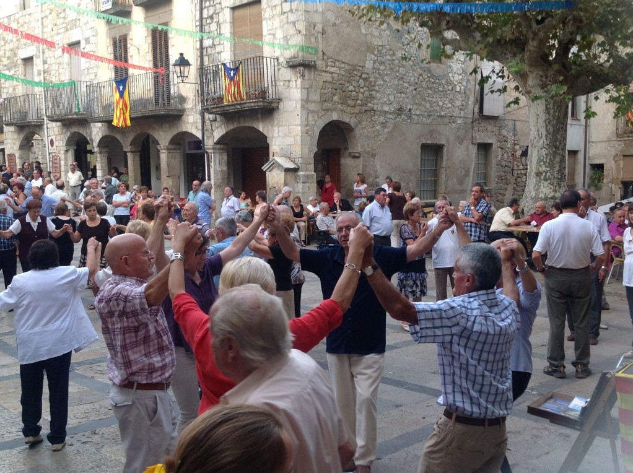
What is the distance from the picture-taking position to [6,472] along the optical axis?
4487mm

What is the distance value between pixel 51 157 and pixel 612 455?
2628cm

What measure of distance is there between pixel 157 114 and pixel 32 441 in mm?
16858

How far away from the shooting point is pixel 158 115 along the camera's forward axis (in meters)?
20.8

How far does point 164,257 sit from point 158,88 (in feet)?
59.2

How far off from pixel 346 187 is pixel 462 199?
513 centimetres

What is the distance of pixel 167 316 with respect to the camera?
4.20m

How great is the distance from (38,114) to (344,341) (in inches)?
1030

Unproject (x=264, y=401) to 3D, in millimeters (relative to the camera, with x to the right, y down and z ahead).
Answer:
(-163, 521, 2037)

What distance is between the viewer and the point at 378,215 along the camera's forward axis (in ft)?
37.0

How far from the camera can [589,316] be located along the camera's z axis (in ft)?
21.5

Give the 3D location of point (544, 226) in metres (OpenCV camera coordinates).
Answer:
(2.31, -0.10, 6.55)

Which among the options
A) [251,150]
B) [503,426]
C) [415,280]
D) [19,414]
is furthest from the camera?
[251,150]

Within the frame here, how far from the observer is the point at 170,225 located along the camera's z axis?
656cm

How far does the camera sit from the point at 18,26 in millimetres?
28161

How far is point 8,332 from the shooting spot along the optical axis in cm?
873

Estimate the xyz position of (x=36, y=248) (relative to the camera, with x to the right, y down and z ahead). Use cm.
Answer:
(-204, 9, 470)

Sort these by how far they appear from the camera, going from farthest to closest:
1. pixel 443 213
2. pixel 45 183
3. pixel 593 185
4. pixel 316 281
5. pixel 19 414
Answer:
pixel 593 185
pixel 45 183
pixel 316 281
pixel 19 414
pixel 443 213

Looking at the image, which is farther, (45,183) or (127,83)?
(127,83)

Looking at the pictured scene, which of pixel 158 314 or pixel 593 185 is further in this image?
pixel 593 185

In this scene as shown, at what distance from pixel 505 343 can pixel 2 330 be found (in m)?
7.83

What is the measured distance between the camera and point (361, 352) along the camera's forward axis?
4273 millimetres

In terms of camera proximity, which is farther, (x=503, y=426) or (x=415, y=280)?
(x=415, y=280)
